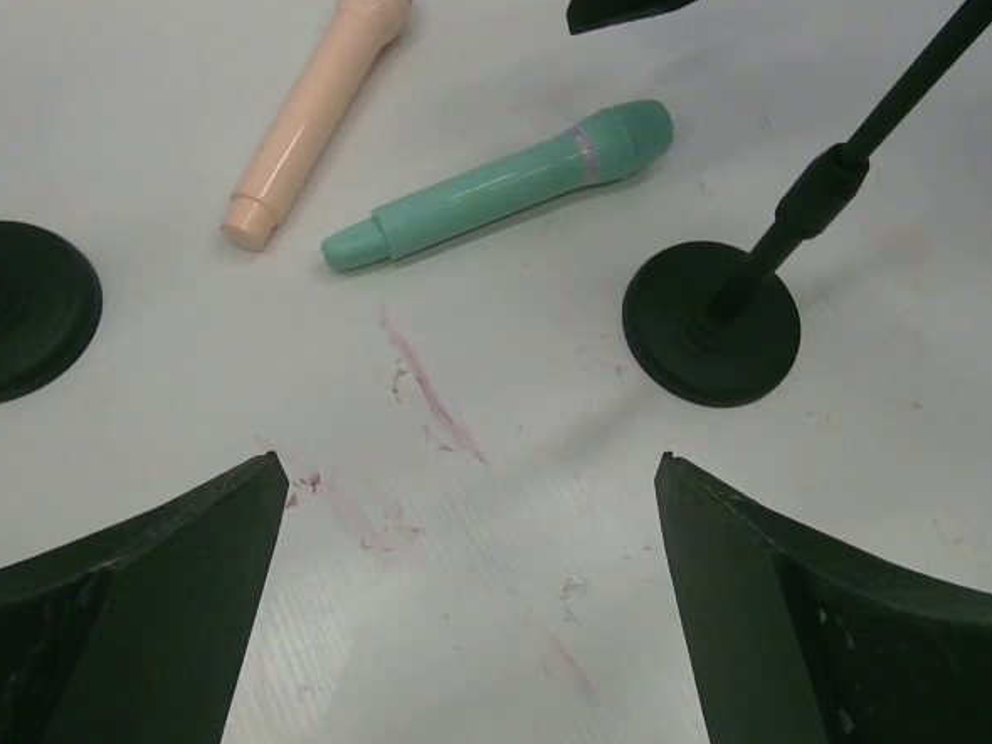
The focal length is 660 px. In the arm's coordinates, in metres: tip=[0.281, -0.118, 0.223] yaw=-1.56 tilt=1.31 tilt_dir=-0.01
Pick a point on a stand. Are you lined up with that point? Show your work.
Stand: at (27, 291)
Going straight down, the gripper lands at: (449, 597)
Offset right in the picture ~ -0.237 m
Offset up in the picture ~ 0.156 m
Picture right, in the arm's axes = (cos(yaw), sin(yaw)) = (cos(-1.56), sin(-1.56)) = (0.011, -1.000)
Picture up, in the arm's axes = (-sin(yaw), cos(yaw)) = (1.000, 0.011)
Move = offset right * picture right + offset up * picture up = -0.237 * (0.011, -1.000) + 0.156 * (1.000, 0.011) = (0.153, 0.239) m
Goal = tip + move = (0.281, -0.118) + (0.153, 0.239) = (0.434, 0.121) m
Length of the move = sqrt(0.153**2 + 0.239**2) = 0.284 m
Lined up (within 0.02 m)? 0.284 >= 0.02, so no
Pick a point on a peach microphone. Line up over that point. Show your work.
Peach microphone: at (370, 7)
Going straight down, the gripper lands at: (449, 597)
Offset right in the picture ~ -0.065 m
Offset up in the picture ~ 0.365 m
Picture right, in the arm's axes = (cos(yaw), sin(yaw)) = (cos(-1.56), sin(-1.56)) = (0.011, -1.000)
Picture up, in the arm's axes = (-sin(yaw), cos(yaw)) = (1.000, 0.011)
Move = offset right * picture right + offset up * picture up = -0.065 * (0.011, -1.000) + 0.365 * (1.000, 0.011) = (0.364, 0.069) m
Goal = tip + move = (0.281, -0.118) + (0.364, 0.069) = (0.645, -0.049) m
Length of the move = sqrt(0.364**2 + 0.069**2) = 0.370 m
Already lined up (within 0.02 m)? 0.370 >= 0.02, so no
